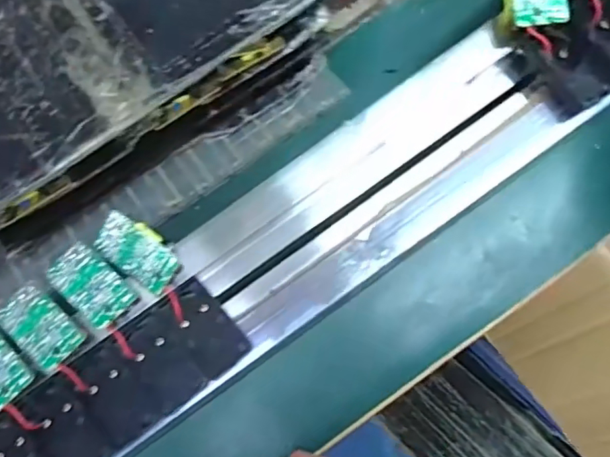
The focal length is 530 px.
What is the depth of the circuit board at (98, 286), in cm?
38.7
